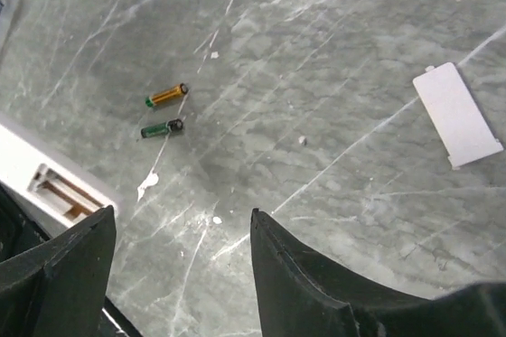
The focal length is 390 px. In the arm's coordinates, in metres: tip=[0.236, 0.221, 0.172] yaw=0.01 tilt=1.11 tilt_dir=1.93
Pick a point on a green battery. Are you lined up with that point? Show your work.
Green battery: pixel (161, 129)
Going straight down, the gripper lands at: (318, 219)
Offset right in the image ≈ -0.137 m
Offset up in the image ≈ 0.082 m
Image right, in the arm's axes = (cos(yaw), sin(yaw)) = (cos(0.01), sin(0.01)) = (1.000, 0.010)
Image up, in the arm's axes = (-sin(yaw), cos(yaw)) = (-0.010, 1.000)
Move = offset right * image right + offset up * image up = -0.137 * (1.000, 0.010) + 0.082 * (-0.010, 1.000) = (-0.138, 0.081) m
Goal = tip + move = (0.236, 0.221) + (-0.138, 0.081) = (0.098, 0.302) m
Distance to move = sqrt((-0.138)^2 + 0.081^2) = 0.160 m
Lined up (within 0.02 m)? 0.160 >= 0.02, so no
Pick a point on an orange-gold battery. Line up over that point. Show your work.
Orange-gold battery: pixel (179, 89)
Going straight down, the gripper lands at: (318, 219)
Offset right in the image ≈ -0.114 m
Offset up in the image ≈ 0.114 m
Image right, in the arm's axes = (cos(yaw), sin(yaw)) = (cos(0.01), sin(0.01)) = (1.000, 0.010)
Image up, in the arm's axes = (-sin(yaw), cos(yaw)) = (-0.010, 1.000)
Move = offset right * image right + offset up * image up = -0.114 * (1.000, 0.010) + 0.114 * (-0.010, 1.000) = (-0.115, 0.113) m
Goal = tip + move = (0.236, 0.221) + (-0.115, 0.113) = (0.121, 0.334) m
Distance to move = sqrt((-0.115)^2 + 0.113^2) = 0.161 m
Lined up before moving (within 0.02 m)? 0.161 >= 0.02, so no
